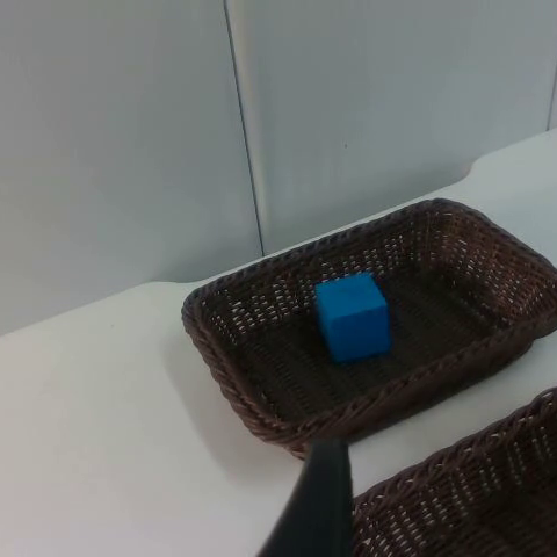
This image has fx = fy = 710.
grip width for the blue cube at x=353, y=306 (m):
0.05
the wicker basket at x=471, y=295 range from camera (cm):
65
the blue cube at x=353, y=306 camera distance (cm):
57
